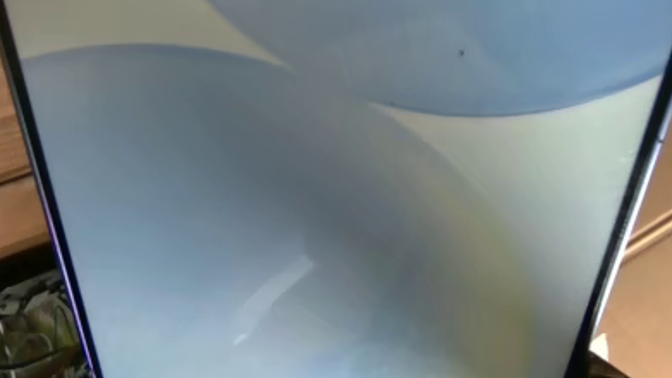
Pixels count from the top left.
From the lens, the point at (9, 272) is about 19 inches away.
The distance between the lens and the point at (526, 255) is 3 inches.
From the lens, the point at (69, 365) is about 3 inches away.
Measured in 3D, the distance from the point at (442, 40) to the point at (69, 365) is 3 inches.
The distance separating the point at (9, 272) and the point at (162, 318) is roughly 19 inches.
